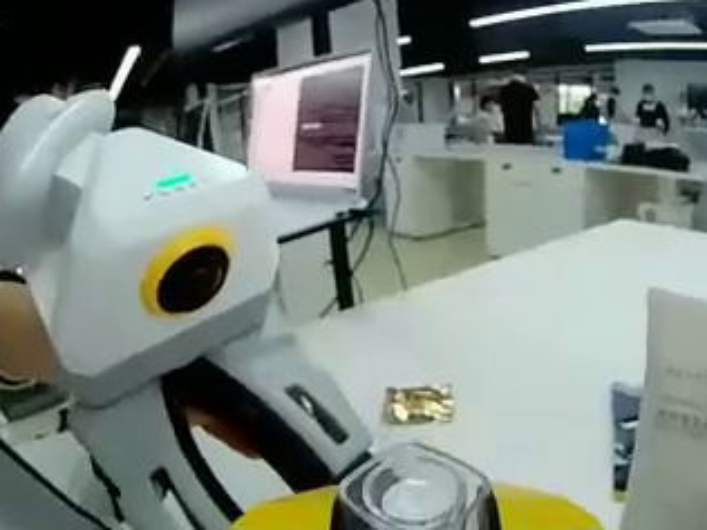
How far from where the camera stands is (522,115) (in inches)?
166.08

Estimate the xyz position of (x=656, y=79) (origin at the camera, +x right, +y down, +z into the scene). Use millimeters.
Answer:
(3362, -2182, 4289)

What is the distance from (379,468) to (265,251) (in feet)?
0.231

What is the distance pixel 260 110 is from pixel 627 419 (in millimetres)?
816

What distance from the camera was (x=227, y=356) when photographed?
0.160m

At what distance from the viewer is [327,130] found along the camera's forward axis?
0.748m

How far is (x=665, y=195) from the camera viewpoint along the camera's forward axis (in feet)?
7.838

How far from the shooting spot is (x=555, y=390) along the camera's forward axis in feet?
1.349

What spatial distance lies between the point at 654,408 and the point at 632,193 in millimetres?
2849

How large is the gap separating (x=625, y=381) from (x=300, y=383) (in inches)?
14.78

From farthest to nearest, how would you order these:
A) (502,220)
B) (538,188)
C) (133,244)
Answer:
(502,220) → (538,188) → (133,244)

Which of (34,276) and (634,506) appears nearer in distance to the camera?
(34,276)

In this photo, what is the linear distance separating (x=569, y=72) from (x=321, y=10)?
202.00 inches

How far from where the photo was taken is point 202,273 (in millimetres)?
121

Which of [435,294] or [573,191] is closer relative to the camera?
[435,294]

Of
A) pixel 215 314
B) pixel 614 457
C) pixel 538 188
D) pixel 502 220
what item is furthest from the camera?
pixel 502 220

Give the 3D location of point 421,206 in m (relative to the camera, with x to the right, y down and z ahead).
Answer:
(0.551, -0.478, 3.829)

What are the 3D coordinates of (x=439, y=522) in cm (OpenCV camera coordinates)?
(1.6, 5.3, 8.6)

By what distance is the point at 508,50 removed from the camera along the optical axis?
4785mm

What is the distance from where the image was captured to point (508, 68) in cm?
482.2

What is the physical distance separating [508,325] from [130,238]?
526 mm

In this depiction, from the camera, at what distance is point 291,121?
81.7 centimetres

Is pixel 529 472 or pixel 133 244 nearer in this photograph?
pixel 133 244
